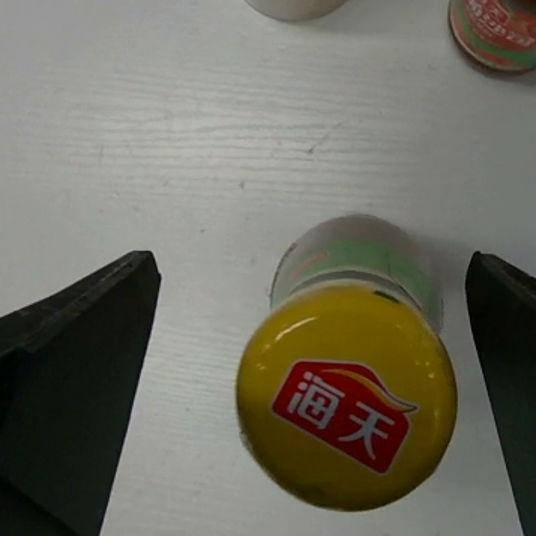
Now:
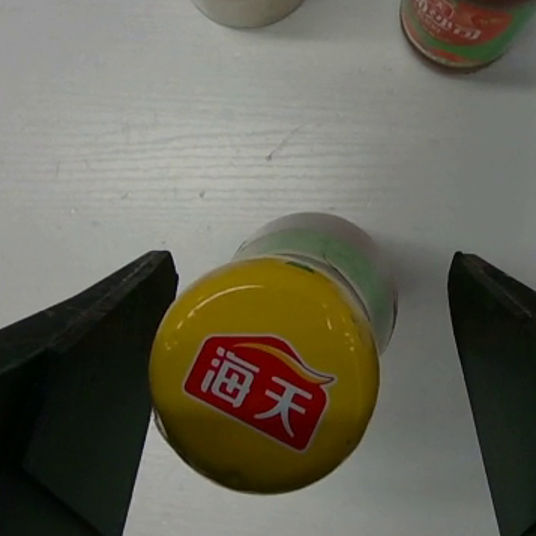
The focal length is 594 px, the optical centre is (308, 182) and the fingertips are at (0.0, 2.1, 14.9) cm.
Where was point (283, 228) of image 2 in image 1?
[336, 235]
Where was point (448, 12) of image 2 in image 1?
[503, 19]
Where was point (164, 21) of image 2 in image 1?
[211, 11]
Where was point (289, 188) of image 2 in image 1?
[328, 182]
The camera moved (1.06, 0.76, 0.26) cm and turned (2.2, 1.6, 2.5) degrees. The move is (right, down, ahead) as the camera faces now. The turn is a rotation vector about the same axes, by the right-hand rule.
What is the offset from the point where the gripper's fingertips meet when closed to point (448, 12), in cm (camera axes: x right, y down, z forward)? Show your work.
Match in image 1: (503, 19)
Lens distortion: small
Corrected for the turn = (503, 19) rotated by (-2.2, -1.6, -2.5) degrees = (476, 37)
Parallax in x = 476 − 448 = 28 px
Pixels from centre = 476 − 308 = 168 px
Depth = (focal length × move right − pixels from centre × move ahead) / parallax = (594 × 1.06 − 168 × 0.26) / 28 = (629.64 − 43.68) / 28 = 585.96 / 28 = 20.9 cm
Right of the camera = (x − centre x) × depth / focal length = (448 − 308) × 20.9 / 594 = 4.9 cm
Down from the camera = (y − centre y) × depth / focal length = (12 − 182) × 20.9 / 594 = -6.0 cm
Offset = (right, down, depth) − fingertips = (4.9, -6.0, 20.9) − (0.0, 2.1, 14.9) = (4.9, -8.1, 6.0) cm
Is that point where the fingertips would close? no
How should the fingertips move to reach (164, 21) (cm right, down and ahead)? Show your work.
Match in image 1: (211, 11)
Lens distortion: small
Corrected for the turn = (211, 11) rotated by (-2.2, -1.6, -2.5) degrees = (188, 39)
Parallax in x = 188 − 164 = 24 px
Pixels from centre = 188 − 308 = -120 px
Depth = (focal length × move right − pixels from centre × move ahead) / parallax = (594 × 1.06 − (-120) × 0.26) / 24 = (629.64 − (-31.2)) / 24 = 660.84 / 24 = 27.5 cm
Right of the camera = (x − centre x) × depth / focal length = (164 − 308) × 27.5 / 594 = -6.7 cm
Down from the camera = (y − centre y) × depth / focal length = (21 − 182) × 27.5 / 594 = -7.5 cm
Offset = (right, down, depth) − fingertips = (-6.7, -7.5, 27.5) − (0.0, 2.1, 14.9) = (-6.7, -9.6, 12.6) cm
Is that point where the fingertips would close? no
